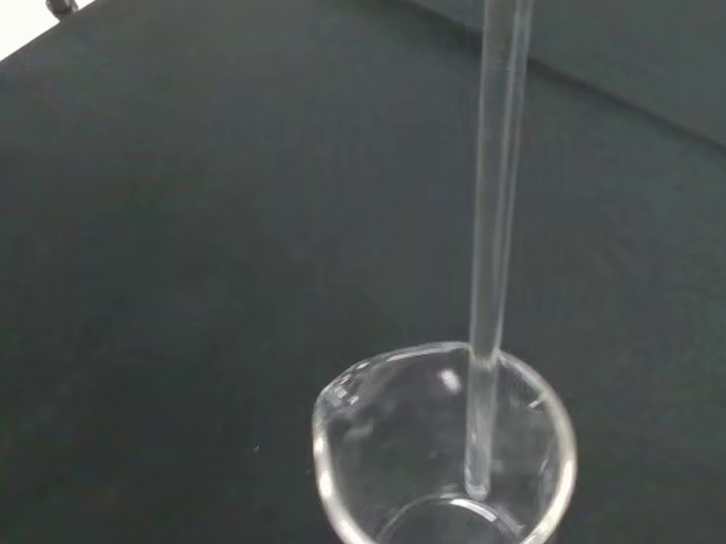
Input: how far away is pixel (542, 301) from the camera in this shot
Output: 14.8 in.
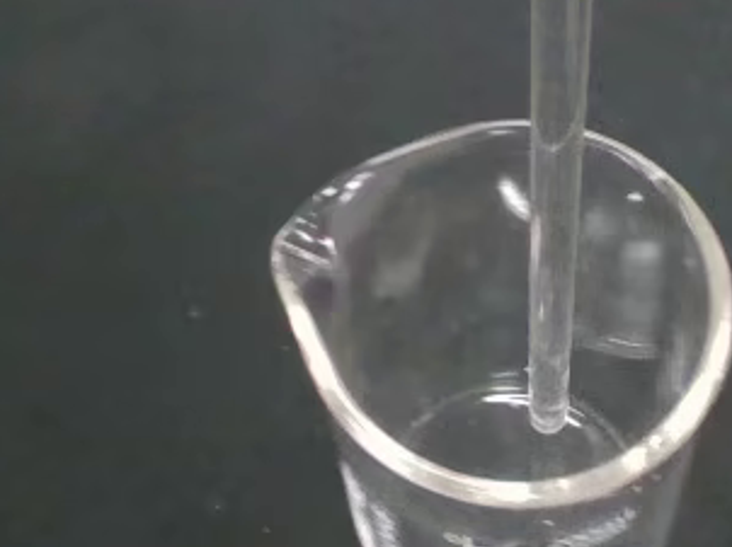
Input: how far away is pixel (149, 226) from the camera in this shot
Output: 14.3 in.
